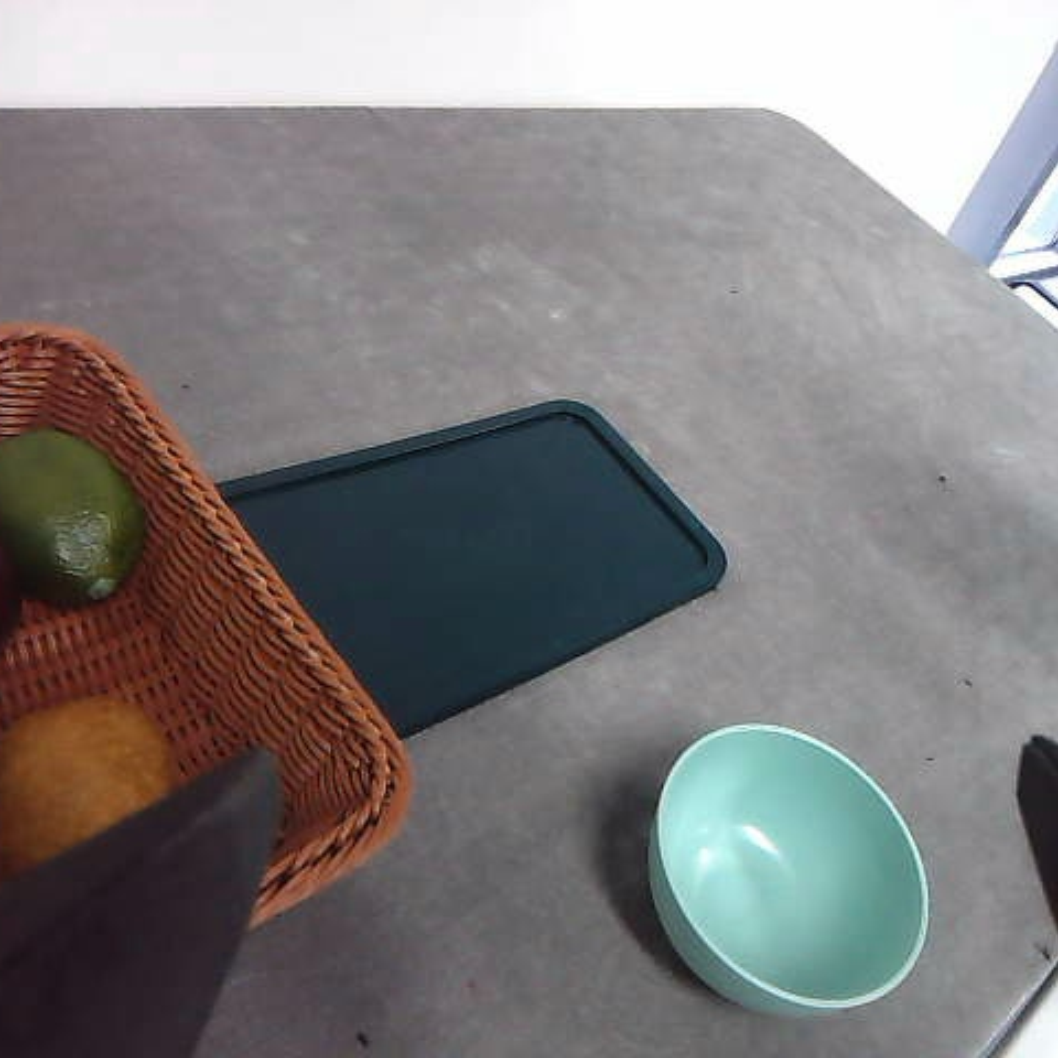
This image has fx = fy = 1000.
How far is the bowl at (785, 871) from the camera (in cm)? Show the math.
Actual size ~ 12.1 cm
Opposite edges: (787, 730), (787, 1012)
Size in pixels = 1012 - 730 = 282 px
Distance from the camera = focal length * actual size / size in pixels = 1000 * 12.1 / 282 = 42.9 cm
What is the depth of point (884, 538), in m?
0.672
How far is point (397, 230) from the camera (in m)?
0.720
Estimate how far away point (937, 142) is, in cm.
154.2
